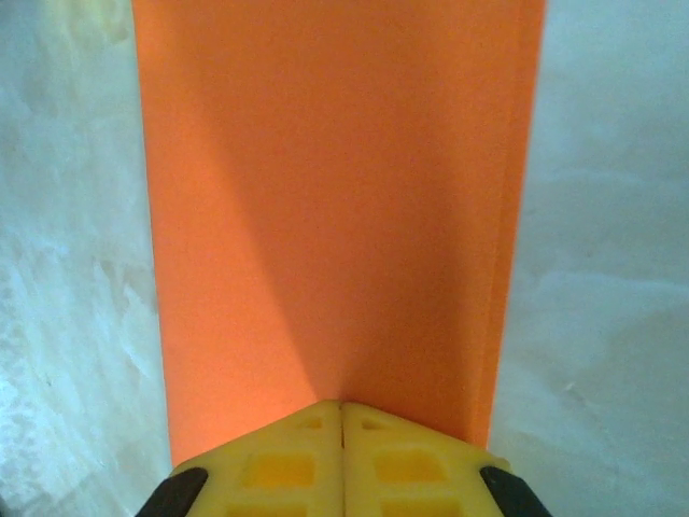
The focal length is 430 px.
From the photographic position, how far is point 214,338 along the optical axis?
0.104 meters

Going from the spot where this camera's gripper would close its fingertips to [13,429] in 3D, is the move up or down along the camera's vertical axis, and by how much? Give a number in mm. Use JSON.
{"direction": "down", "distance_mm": 66}

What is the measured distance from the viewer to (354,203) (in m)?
0.071

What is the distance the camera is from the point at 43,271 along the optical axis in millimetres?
168

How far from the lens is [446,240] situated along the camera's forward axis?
2.48 inches

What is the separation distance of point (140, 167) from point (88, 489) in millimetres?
169

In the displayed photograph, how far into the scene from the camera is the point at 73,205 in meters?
0.138

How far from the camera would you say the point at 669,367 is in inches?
1.95

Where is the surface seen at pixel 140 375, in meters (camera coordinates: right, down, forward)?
(-0.066, 0.036, 0.135)

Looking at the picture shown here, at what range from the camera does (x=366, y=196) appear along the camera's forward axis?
0.229 feet

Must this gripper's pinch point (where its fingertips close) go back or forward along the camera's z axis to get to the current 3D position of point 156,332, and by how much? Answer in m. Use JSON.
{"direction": "forward", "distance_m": 0.028}

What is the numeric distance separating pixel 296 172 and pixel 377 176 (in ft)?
0.056

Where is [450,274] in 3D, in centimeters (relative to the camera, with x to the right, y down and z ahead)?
(1.6, 0.2, 6.4)

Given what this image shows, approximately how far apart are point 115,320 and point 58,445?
12.0 centimetres

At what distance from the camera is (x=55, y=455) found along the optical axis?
0.214m

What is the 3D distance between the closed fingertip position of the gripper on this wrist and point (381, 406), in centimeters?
1.8

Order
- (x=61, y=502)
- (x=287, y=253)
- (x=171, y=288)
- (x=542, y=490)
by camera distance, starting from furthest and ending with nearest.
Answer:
(x=61, y=502), (x=171, y=288), (x=287, y=253), (x=542, y=490)

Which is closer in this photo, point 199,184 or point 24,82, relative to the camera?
point 199,184

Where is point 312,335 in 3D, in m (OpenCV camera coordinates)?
(-0.006, 0.014, 0.084)

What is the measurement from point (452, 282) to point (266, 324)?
0.044 m

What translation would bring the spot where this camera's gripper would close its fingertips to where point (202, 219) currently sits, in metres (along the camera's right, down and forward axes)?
(-0.033, -0.045, 0.003)

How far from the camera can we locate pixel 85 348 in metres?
0.159

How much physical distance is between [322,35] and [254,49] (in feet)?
0.051

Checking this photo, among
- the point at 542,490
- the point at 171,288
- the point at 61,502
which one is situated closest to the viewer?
the point at 542,490

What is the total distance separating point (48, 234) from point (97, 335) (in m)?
0.043

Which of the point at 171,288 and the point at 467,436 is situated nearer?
the point at 467,436

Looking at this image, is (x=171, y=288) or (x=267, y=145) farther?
(x=171, y=288)
